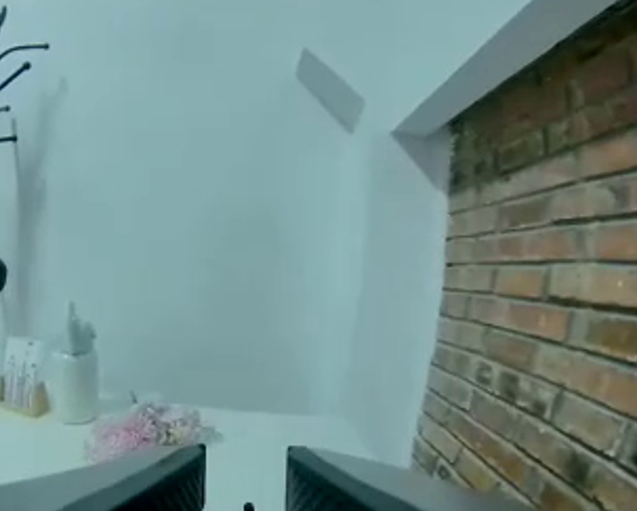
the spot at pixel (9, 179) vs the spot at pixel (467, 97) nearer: spot at pixel (467, 97)
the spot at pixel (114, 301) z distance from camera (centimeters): 71.8
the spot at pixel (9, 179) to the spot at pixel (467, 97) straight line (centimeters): 117.1
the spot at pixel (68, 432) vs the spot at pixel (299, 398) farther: spot at pixel (299, 398)
